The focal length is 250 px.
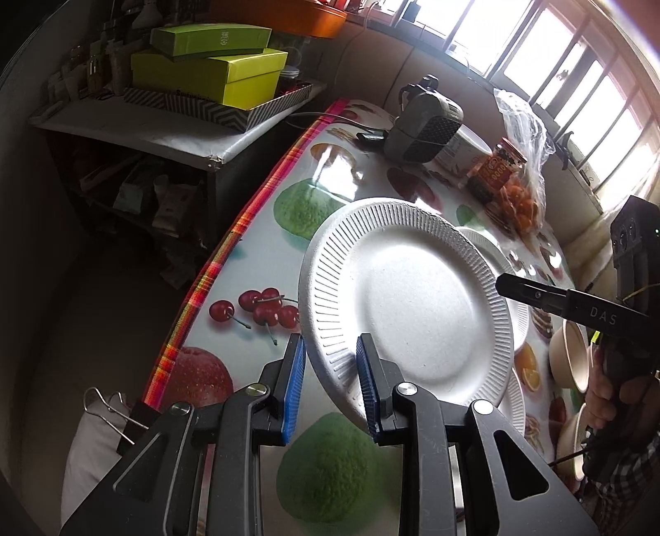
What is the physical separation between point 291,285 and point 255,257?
0.127ft

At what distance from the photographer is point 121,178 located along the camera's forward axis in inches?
18.47

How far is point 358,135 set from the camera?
35.9cm

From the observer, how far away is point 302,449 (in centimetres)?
14.5

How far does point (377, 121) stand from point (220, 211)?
0.352m

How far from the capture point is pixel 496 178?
1.225 ft

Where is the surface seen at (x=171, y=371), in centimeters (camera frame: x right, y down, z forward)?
(-10.9, 6.6, 14.4)

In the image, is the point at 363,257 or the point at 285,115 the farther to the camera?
the point at 285,115

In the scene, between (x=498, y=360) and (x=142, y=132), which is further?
(x=142, y=132)

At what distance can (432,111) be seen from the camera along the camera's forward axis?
270 mm

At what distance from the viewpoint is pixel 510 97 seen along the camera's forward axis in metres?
0.315

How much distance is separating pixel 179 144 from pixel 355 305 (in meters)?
0.308

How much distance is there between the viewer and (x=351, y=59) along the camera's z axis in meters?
0.466

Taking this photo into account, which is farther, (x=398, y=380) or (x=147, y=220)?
(x=147, y=220)

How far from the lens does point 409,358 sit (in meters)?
0.141

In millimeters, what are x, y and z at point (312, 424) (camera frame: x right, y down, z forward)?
(-11, 103, 156)

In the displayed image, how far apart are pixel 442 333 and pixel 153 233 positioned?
57.3cm
